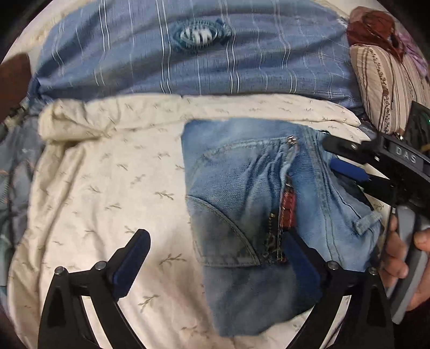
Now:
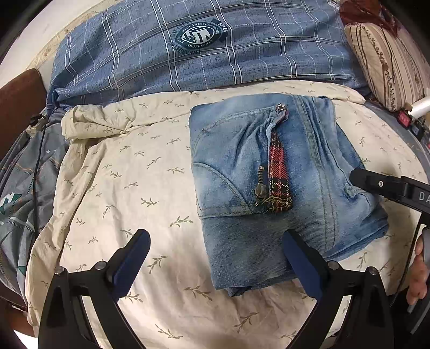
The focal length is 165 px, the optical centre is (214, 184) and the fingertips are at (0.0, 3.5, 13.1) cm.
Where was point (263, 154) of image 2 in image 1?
[274, 198]
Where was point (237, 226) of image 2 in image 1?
[244, 277]
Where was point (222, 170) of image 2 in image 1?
[230, 214]
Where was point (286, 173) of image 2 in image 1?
[296, 221]
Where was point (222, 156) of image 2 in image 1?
[229, 196]
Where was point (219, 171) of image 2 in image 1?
[226, 214]
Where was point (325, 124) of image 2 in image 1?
[329, 158]
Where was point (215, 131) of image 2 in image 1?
[219, 160]
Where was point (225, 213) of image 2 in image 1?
[232, 263]
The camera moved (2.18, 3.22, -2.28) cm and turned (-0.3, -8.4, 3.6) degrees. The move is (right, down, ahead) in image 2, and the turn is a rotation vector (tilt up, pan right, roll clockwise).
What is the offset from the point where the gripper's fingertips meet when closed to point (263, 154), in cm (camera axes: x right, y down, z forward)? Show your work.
Match in image 1: (274, 198)
Lens distortion: small
Corrected for the turn = (274, 198) rotated by (0.3, 8.4, -3.6) degrees = (304, 193)
Disparity in x = 304 − 263 = 41 px
Pixels from centre = 304 − 214 = 90 px
Depth = (focal length × move right − pixels from centre × move ahead) ÷ disparity = (165 × 2.18 − 90 × (-2.28)) ÷ 41 = (359.7 − (-205.2)) ÷ 41 = 564.9 ÷ 41 = 13.8 cm
Right of the camera ≈ 4.3 cm
Down from the camera ≈ -2.7 cm
Offset = (right, down, depth) − fingertips = (4.3, -2.7, 13.8) − (0.0, 3.5, 13.1) = (4.3, -6.2, 0.7) cm
Would the fingertips close on that exact spot? no
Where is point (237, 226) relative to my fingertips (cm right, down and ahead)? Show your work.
Match in image 1: (244, 277)
Lens distortion: too large to triangulate
Depth by eye ≈ 11.8 cm
Right of the camera = (x − centre x) × depth ÷ focal length = (237 − 214) × 11.8 ÷ 165 = 1.6 cm
Down from the camera = (y − centre y) × depth ÷ focal length = (226 − 184) × 11.8 ÷ 165 = 3.0 cm
Offset = (right, down, depth) − fingertips = (1.6, 3.0, 11.8) − (0.0, 3.5, 13.1) = (1.6, -0.5, -1.3) cm
Would the fingertips close on that exact spot? yes
